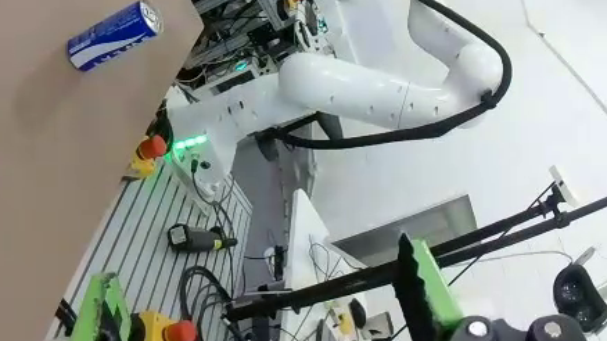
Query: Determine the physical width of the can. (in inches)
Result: roughly 2.0 inches
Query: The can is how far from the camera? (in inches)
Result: roughly 25.3 inches
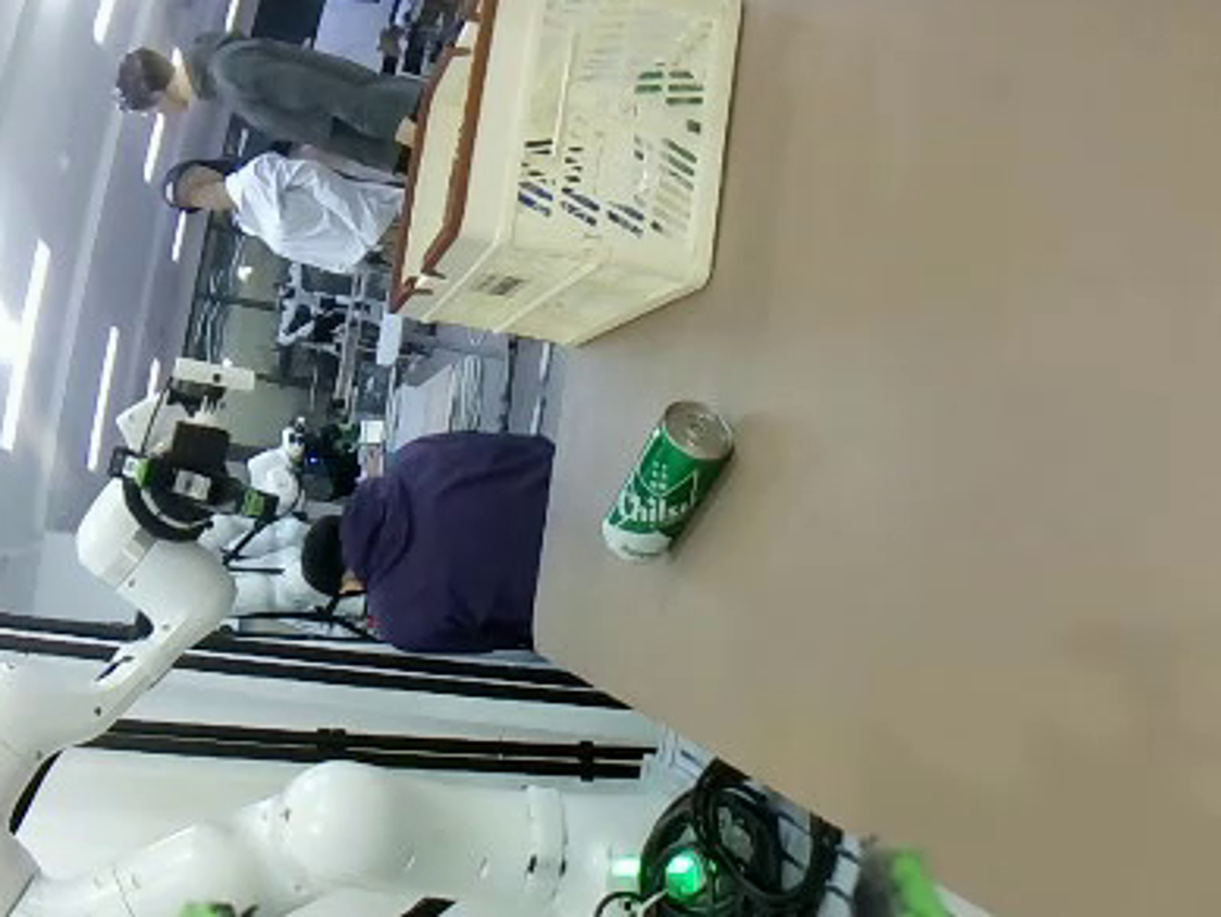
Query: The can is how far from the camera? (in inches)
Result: roughly 30.9 inches
